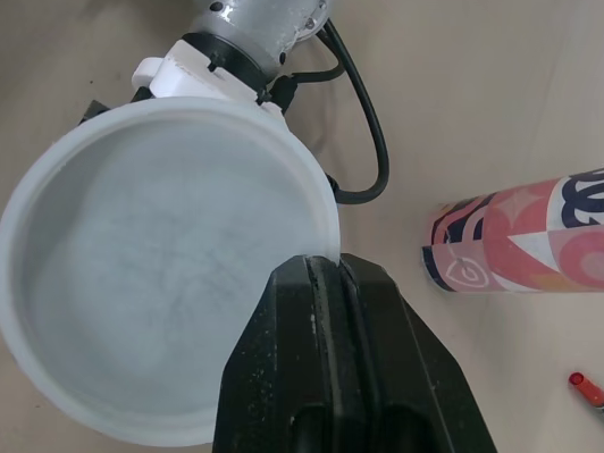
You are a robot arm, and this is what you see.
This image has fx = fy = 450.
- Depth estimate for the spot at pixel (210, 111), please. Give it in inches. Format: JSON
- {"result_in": 3.6}
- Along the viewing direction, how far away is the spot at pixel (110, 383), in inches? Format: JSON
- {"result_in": 3.7}
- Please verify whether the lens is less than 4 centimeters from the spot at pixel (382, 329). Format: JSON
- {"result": false}
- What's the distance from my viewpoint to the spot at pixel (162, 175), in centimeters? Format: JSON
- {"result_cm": 9.9}
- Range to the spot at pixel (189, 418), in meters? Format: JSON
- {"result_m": 0.097}
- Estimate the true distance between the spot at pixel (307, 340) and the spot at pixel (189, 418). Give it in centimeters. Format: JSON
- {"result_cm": 4.9}
